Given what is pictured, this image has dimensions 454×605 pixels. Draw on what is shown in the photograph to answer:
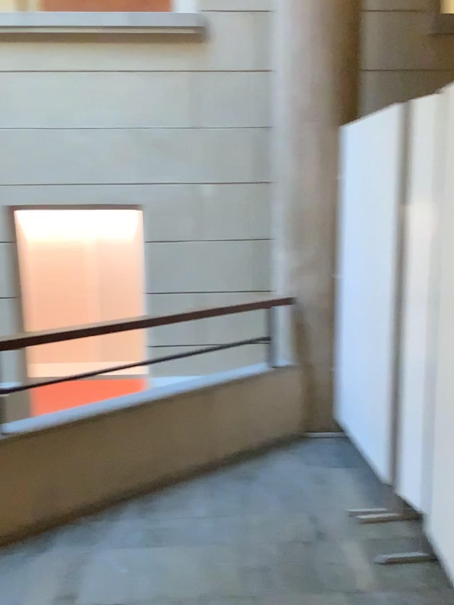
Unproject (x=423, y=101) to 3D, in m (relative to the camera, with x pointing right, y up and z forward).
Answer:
(0.75, 0.76, 2.95)

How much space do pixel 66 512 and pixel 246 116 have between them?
9.06 feet

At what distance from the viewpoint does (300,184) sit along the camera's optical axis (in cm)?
473

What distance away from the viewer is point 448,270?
8.58 feet

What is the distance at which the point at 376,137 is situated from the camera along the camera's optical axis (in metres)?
3.66

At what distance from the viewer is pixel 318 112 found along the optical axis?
185 inches

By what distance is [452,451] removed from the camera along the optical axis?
2.58 meters

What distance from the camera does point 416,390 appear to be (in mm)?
3133

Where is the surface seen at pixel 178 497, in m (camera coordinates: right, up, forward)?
(-0.25, -1.02, 3.95)

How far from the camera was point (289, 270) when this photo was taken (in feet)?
15.7

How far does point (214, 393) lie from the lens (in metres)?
4.52

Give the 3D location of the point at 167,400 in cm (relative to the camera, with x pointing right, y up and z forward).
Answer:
(-33, -55, 426)

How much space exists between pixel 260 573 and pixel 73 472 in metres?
1.19

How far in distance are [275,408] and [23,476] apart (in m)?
1.77

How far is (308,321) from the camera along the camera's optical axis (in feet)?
16.2

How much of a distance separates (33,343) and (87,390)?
51 centimetres
